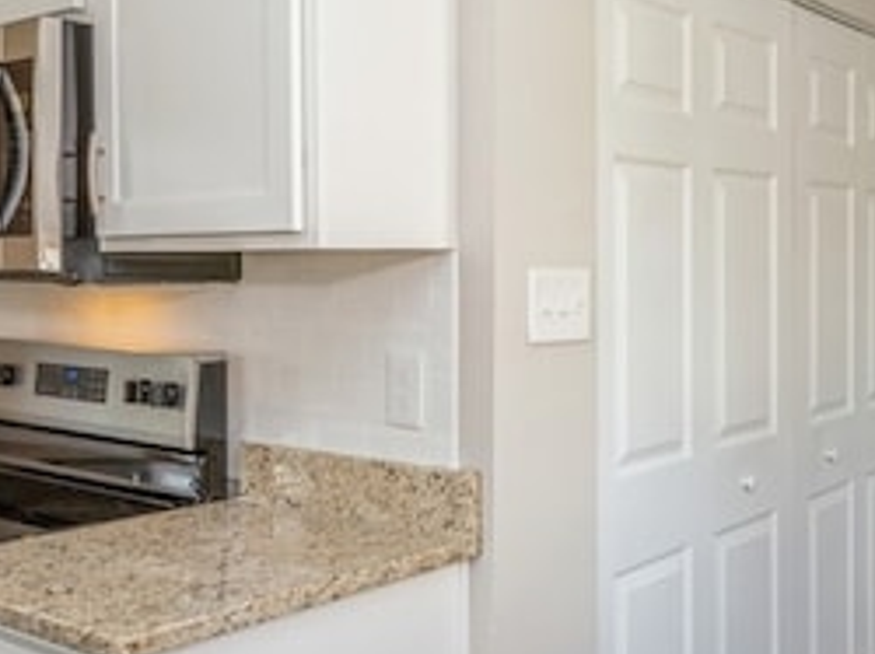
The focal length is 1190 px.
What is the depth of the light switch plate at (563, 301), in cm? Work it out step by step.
Endpoints: (559, 266), (559, 344)
Real size ≈ 13.1 cm
Apparent size = 344 - 266 = 78 px
Distance from the camera = focal length × real size / apparent size = 1190 × 13.1 / 78 = 199.9 cm
